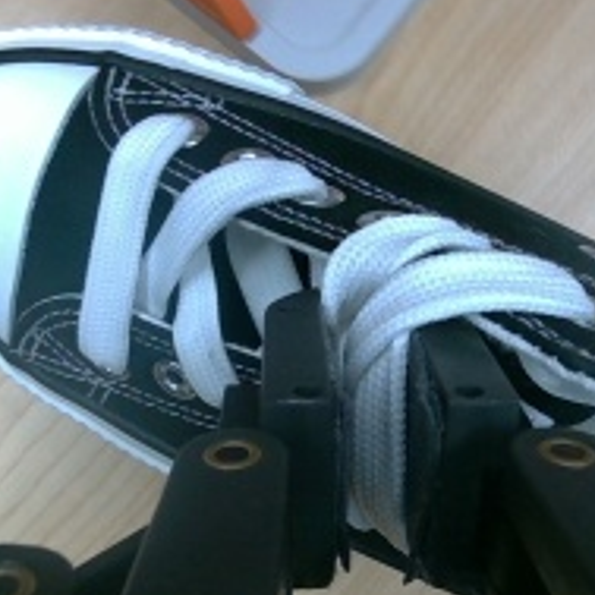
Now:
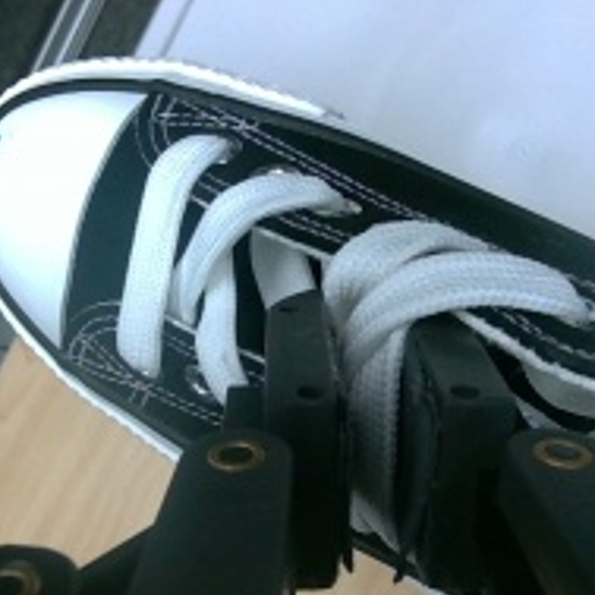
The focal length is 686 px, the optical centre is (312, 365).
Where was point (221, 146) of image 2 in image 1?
moved
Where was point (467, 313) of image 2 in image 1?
moved
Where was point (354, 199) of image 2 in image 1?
moved
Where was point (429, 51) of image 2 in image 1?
out of view
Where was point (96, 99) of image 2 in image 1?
moved
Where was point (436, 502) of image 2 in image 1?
on the gripper
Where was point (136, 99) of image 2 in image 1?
moved
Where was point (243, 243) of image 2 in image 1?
moved
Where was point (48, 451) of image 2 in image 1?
out of view
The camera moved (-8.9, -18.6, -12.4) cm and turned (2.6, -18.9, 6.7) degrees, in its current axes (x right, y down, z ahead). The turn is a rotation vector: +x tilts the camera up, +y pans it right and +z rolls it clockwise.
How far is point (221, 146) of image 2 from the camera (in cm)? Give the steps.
Match in image 1: it moved, so can't triangulate
Estimated depth ~ 14.4 cm
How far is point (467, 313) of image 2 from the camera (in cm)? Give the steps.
Match in image 1: it moved, so can't triangulate
Estimated depth ~ 11.1 cm
